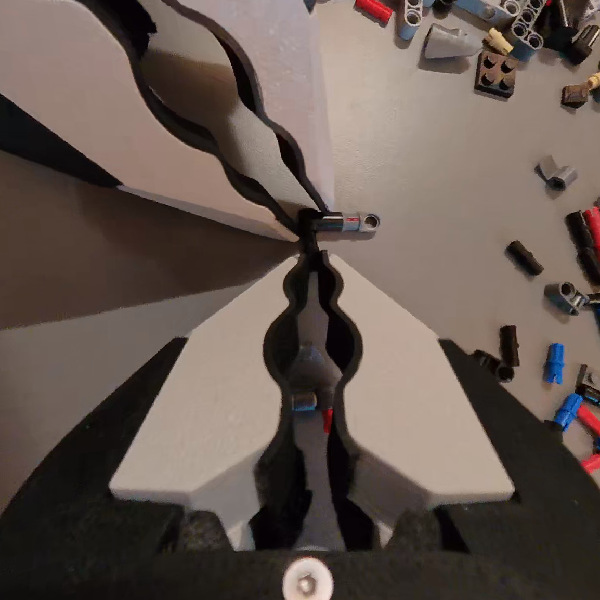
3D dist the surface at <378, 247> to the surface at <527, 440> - 0.101 m
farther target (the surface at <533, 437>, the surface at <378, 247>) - the surface at <378, 247>
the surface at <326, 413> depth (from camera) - 0.146 m
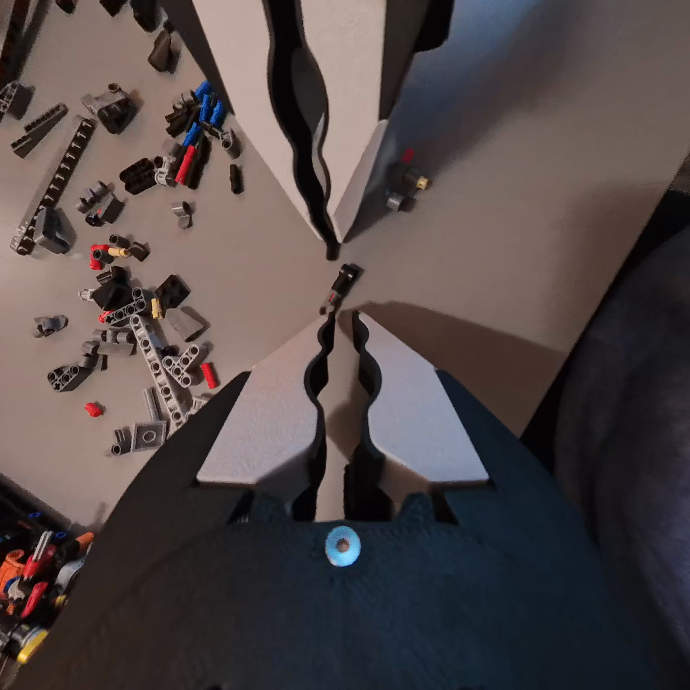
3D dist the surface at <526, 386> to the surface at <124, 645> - 0.157 m
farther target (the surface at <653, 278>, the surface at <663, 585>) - the surface at <653, 278>
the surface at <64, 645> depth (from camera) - 0.042 m
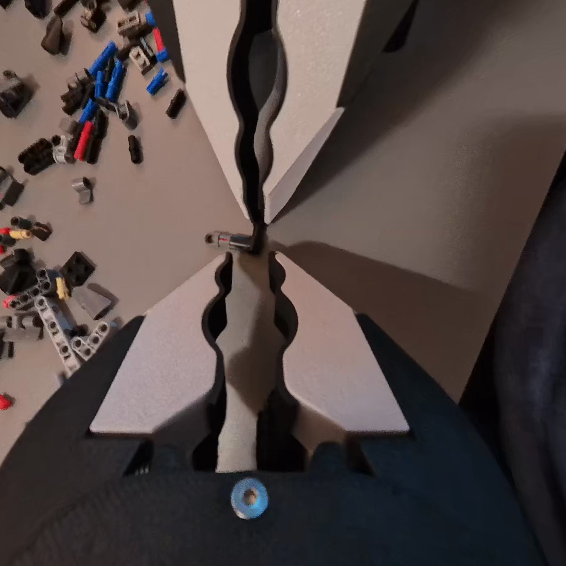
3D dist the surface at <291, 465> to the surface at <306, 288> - 0.093 m
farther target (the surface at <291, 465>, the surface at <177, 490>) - the surface at <291, 465>
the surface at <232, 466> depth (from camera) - 0.147 m
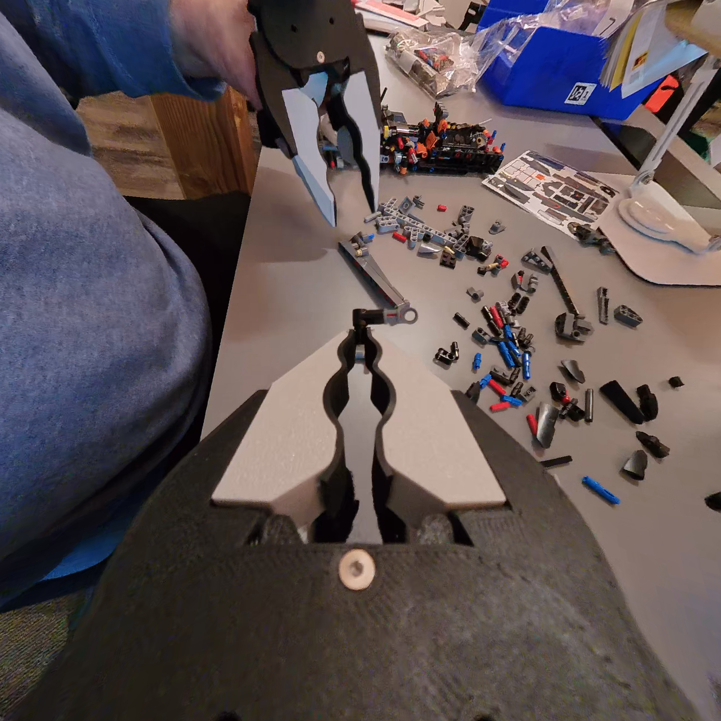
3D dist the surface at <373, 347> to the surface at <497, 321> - 0.201 m
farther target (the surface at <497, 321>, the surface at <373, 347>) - the surface at <497, 321>
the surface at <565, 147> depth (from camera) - 0.497 m
